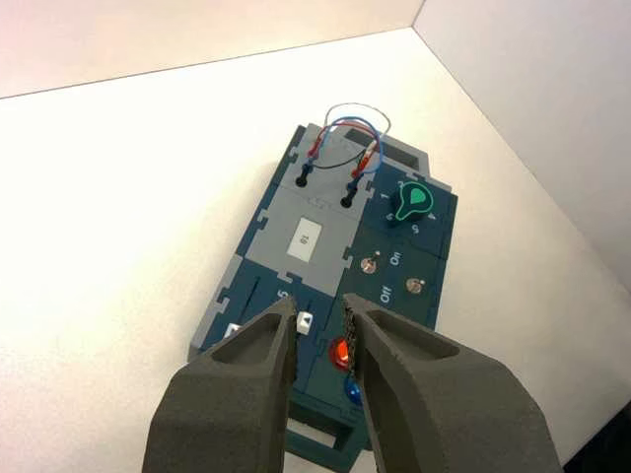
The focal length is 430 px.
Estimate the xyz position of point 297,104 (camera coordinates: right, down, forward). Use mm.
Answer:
(-29, -202, 655)

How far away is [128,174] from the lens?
52.0 centimetres

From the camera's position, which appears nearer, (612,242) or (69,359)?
(69,359)

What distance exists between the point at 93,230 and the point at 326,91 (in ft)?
1.354

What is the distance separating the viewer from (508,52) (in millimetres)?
739

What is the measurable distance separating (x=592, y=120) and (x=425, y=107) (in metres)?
0.246

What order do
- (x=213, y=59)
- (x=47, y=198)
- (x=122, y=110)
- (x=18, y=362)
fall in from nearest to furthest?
(x=18, y=362) < (x=47, y=198) < (x=122, y=110) < (x=213, y=59)

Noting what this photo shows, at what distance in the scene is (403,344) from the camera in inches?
3.90

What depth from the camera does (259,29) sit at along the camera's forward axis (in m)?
0.672

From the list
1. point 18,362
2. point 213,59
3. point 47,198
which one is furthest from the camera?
point 213,59

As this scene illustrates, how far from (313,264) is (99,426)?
0.850 feet

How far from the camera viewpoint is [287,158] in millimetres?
510

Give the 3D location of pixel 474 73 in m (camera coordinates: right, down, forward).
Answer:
(0.294, -0.303, 0.807)

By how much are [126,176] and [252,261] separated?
8.48 inches

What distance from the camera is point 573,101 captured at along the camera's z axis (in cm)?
67.9

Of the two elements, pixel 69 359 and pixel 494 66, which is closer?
pixel 69 359

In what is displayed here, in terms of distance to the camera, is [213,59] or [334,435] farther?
[213,59]

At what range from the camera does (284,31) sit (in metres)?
0.703

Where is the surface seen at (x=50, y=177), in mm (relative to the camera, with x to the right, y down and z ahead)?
(-316, -70, 490)

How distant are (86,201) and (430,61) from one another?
0.657 metres

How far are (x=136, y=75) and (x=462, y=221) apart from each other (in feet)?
1.697

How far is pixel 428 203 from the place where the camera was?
51.1cm

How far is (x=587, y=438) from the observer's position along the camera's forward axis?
1.728ft
